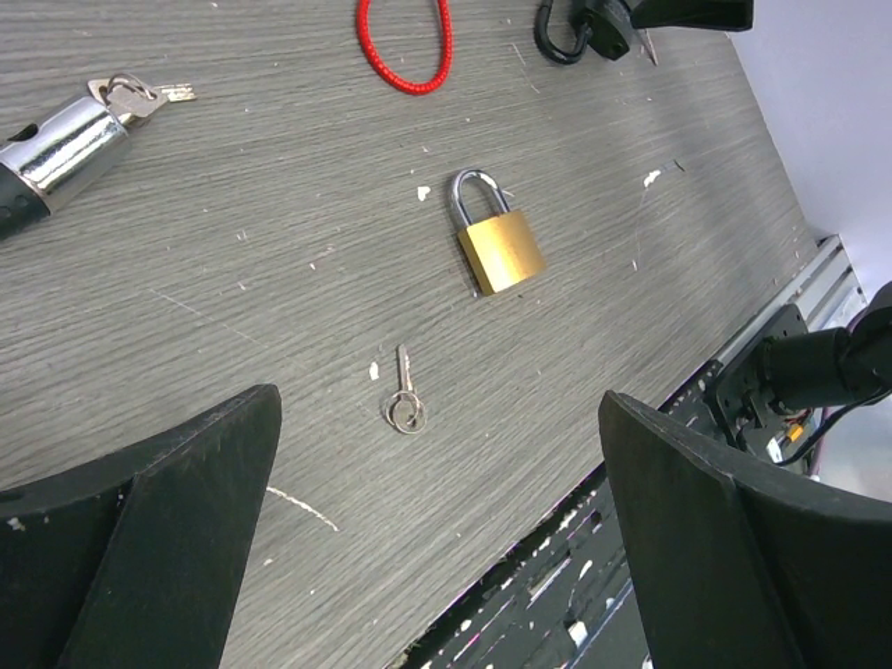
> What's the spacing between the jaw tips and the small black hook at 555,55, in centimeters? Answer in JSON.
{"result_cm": 33.7}
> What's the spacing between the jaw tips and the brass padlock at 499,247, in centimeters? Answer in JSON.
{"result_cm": 17.0}
